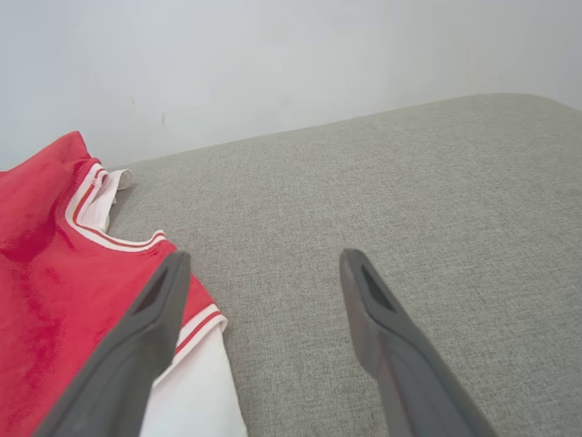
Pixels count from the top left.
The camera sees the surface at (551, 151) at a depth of 0.303 m.
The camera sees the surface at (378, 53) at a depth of 0.560 m.
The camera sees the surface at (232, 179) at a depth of 0.330 m.
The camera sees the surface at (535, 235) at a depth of 0.220 m.
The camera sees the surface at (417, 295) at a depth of 0.194 m.
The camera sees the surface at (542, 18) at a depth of 0.554 m.
